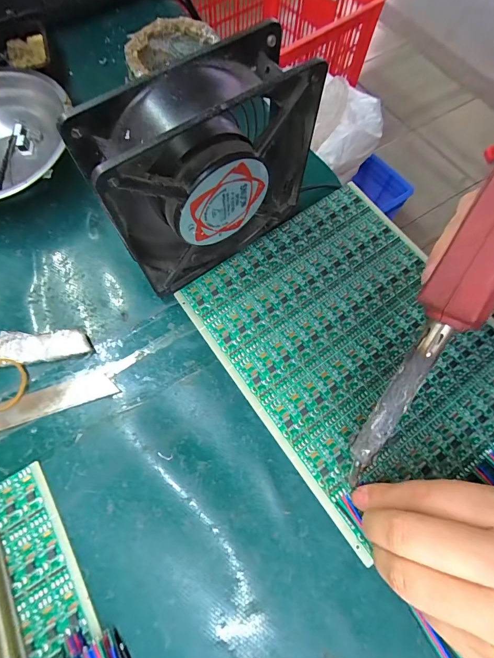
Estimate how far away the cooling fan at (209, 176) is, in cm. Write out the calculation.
Edges: (102, 204), (327, 66)
True size ≈ 15.7 cm
Apparent size = √((327 - 102)² + (204 - 66)²) = 264 px
Focal length ≈ 340 px
Depth = focal length · true size / apparent size = 340 · 15.7 / 264 = 20.2 cm
